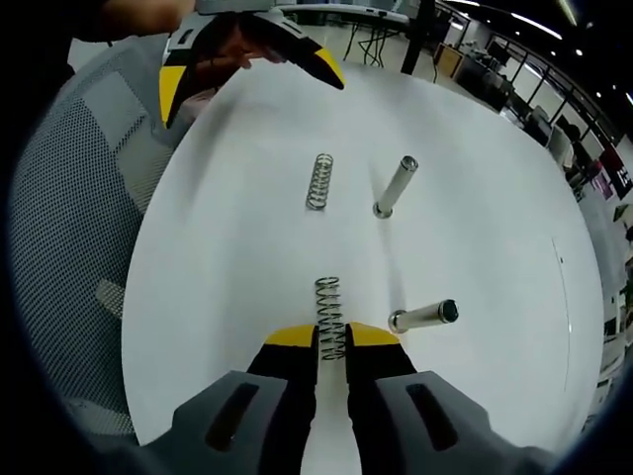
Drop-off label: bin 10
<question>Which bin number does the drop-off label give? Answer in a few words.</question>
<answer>Bin 10</answer>
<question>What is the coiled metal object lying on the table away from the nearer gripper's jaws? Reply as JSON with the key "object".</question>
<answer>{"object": "spring"}</answer>
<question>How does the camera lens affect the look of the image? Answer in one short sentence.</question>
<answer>The wide-angle lens makes the scene look curved, with dark corners.</answer>
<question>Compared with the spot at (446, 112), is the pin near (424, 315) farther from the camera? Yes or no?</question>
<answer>no</answer>
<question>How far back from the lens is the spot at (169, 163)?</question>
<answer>About 17.2 centimetres from the camera.</answer>
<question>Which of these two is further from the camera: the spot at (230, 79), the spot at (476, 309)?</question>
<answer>The spot at (230, 79), by depth.</answer>
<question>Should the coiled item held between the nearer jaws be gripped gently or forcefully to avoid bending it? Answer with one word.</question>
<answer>Gently</answer>
